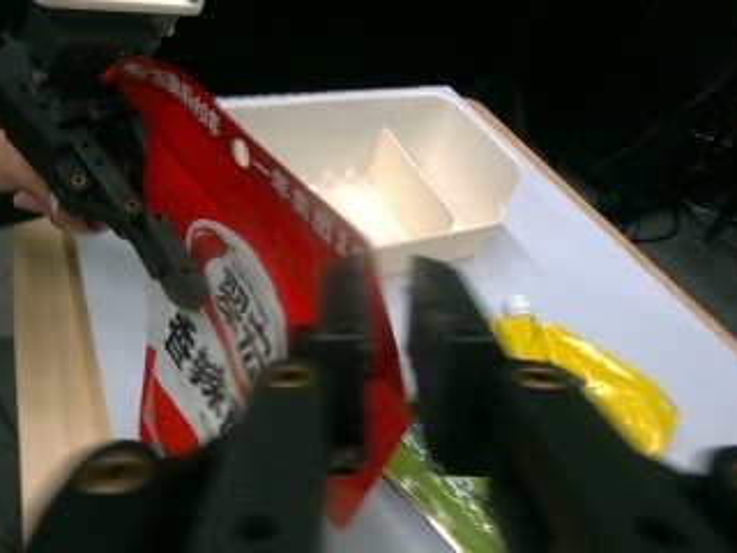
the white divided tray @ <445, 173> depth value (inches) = 19.6
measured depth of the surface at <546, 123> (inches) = 64.0
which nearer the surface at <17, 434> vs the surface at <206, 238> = surface at <206, 238>
